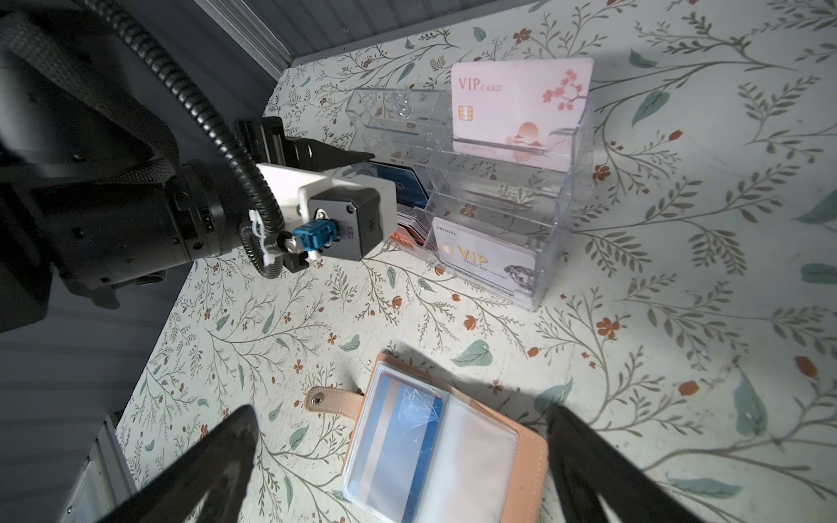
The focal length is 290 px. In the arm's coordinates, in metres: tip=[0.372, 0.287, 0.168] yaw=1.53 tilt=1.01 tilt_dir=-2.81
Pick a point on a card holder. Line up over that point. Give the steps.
Card holder: pixel (530, 452)
Going straight down, the gripper lands at: (498, 411)
Offset right in the image ≈ 0.017 m
Offset up in the image ≈ -0.020 m
Image right, in the arm's axes = (cos(yaw), sin(yaw)) = (cos(1.53), sin(1.53)) = (0.041, 0.999)
Image up, in the arm's axes = (-sin(yaw), cos(yaw)) = (-0.999, 0.041)
Move = offset right × image right + offset up × image up = 0.017 × (0.041, 0.999) + (-0.020) × (-0.999, 0.041) = (0.021, 0.016) m
Goal = tip + move = (0.372, 0.287) + (0.021, 0.016) = (0.393, 0.303) m
Length of the move = √(0.021² + 0.016²) = 0.026 m
Lined up to begin with (within 0.02 m)? 0.026 ≥ 0.02, so no
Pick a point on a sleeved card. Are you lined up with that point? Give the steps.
Sleeved card: pixel (398, 435)
Going straight down, the gripper lands at: (498, 411)
Offset right in the image ≈ -0.080 m
Offset up in the image ≈ -0.015 m
Image right, in the arm's axes = (cos(yaw), sin(yaw)) = (cos(1.53), sin(1.53)) = (0.041, 0.999)
Image up, in the arm's axes = (-sin(yaw), cos(yaw)) = (-0.999, 0.041)
Move = offset right × image right + offset up × image up = -0.080 × (0.041, 0.999) + (-0.015) × (-0.999, 0.041) = (0.012, -0.081) m
Goal = tip + move = (0.372, 0.287) + (0.012, -0.081) = (0.384, 0.206) m
Length of the move = √(0.012² + (-0.081)²) = 0.082 m
Lined up (within 0.02 m)? 0.082 ≥ 0.02, so no
